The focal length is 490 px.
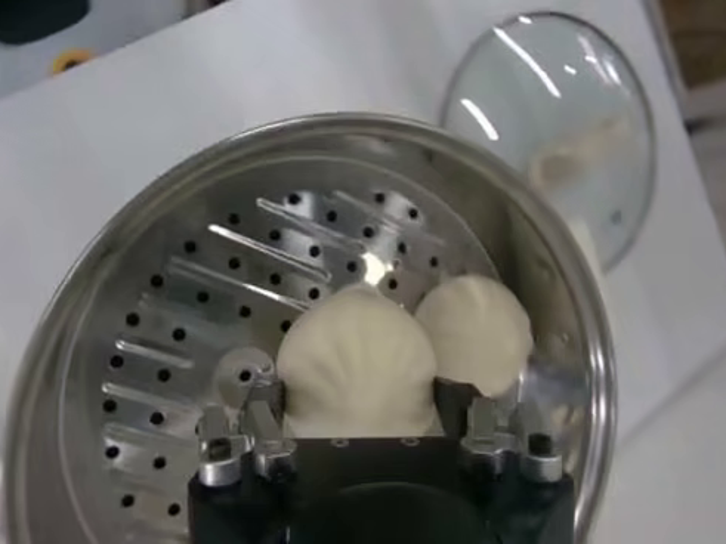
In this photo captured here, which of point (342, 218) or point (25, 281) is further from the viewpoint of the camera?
point (25, 281)

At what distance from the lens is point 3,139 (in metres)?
0.341

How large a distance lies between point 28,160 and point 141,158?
0.077 m

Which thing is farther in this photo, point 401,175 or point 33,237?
point 33,237

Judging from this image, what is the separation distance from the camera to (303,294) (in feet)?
0.964

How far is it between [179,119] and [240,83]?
57mm

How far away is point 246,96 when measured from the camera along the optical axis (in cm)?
39.4

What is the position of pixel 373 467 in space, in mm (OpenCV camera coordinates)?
(3, 61, 153)

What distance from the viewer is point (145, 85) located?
0.372 metres

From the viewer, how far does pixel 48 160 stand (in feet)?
1.155

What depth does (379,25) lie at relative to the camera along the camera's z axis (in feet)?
1.387

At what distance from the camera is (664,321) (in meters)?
0.548

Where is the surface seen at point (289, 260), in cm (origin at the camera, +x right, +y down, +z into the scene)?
(-4.4, -0.7, 29.1)

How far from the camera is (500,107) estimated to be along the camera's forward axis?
470mm

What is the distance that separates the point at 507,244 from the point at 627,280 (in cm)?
30.4

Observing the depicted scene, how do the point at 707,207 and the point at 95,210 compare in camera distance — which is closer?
the point at 95,210

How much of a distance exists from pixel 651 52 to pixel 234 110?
0.447m

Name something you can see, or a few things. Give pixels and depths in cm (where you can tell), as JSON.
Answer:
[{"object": "perforated tray", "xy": [234, 297], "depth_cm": 28.3}, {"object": "cream-white dough bun", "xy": [357, 365]}]
